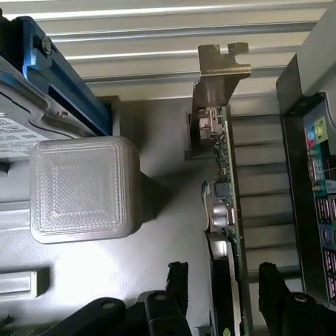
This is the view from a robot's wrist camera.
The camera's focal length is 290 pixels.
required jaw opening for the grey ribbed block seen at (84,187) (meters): 0.030
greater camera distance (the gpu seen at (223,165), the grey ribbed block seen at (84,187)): gpu
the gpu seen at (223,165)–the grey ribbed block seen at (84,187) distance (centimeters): 9.2
